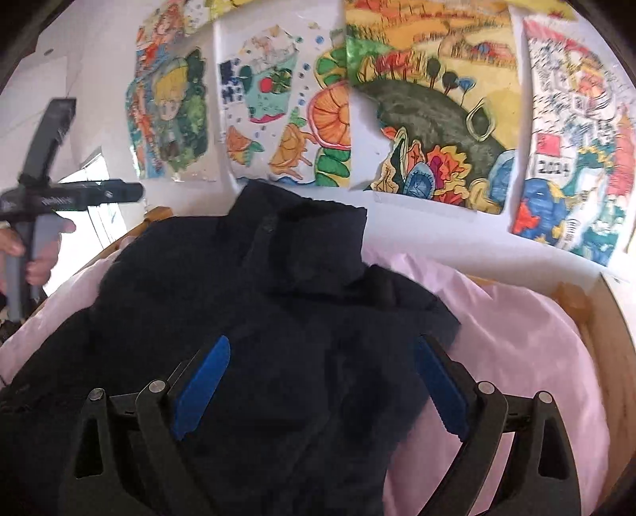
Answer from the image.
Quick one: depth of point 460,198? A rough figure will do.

32 cm.

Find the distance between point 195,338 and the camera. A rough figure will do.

25 cm.

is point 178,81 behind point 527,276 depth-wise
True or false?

True.

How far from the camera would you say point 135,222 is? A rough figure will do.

88 cm.

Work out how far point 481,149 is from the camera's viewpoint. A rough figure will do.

26 cm.

